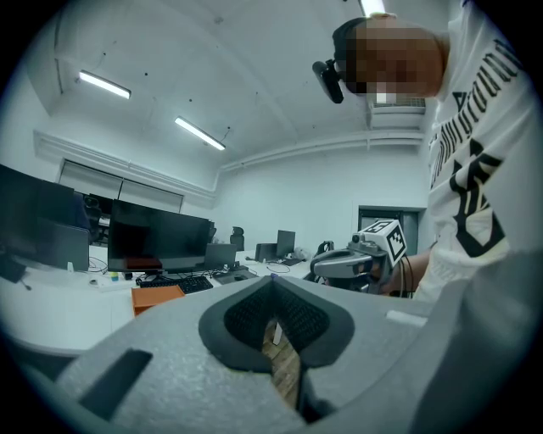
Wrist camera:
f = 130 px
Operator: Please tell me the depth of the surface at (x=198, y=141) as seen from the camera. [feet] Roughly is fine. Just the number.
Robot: 10
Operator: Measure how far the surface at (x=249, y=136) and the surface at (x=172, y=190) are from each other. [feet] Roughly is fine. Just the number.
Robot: 9
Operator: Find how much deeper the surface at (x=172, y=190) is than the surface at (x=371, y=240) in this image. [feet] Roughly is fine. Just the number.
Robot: 10
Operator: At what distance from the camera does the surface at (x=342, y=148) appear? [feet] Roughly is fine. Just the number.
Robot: 8
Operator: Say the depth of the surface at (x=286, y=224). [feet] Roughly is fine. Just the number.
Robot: 9
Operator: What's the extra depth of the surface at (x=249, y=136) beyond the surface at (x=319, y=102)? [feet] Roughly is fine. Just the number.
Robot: 4
